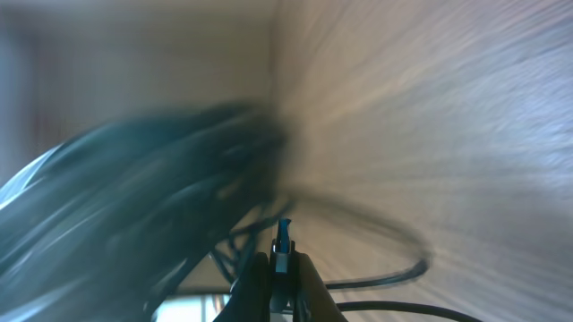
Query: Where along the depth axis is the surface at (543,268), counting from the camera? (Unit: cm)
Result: The depth is 15.3 cm.
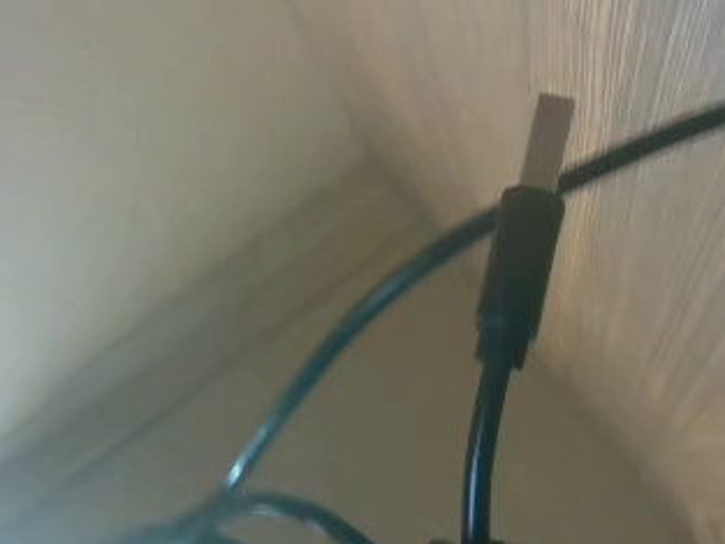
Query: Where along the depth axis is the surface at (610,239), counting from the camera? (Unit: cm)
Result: The depth is 37.4 cm.
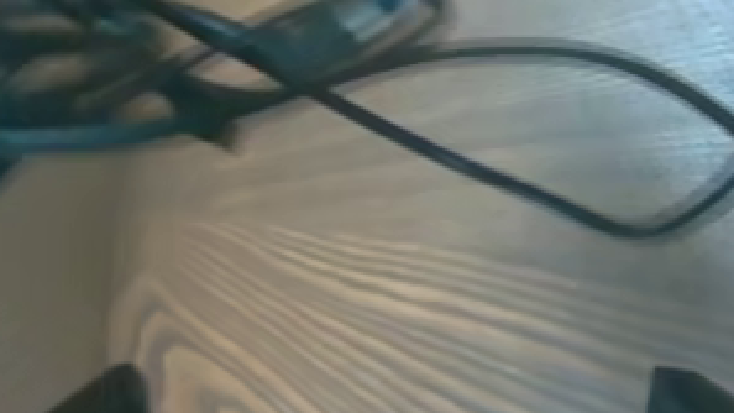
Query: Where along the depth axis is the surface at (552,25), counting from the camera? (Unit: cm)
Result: The depth is 25.1 cm.
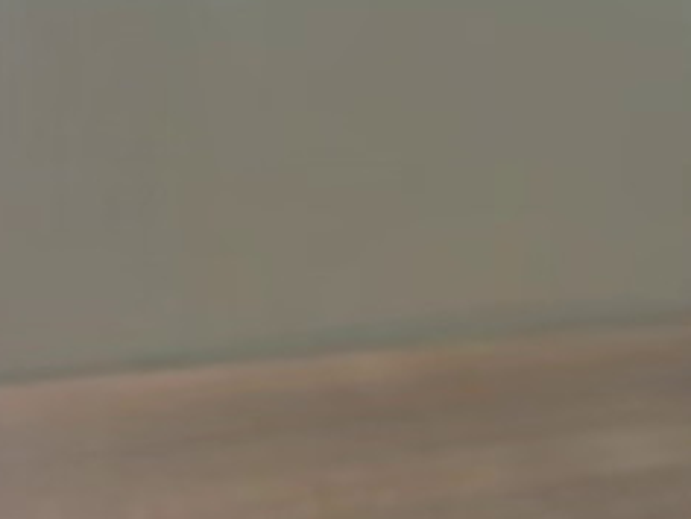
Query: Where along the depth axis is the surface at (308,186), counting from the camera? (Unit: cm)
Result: The depth is 63.1 cm.
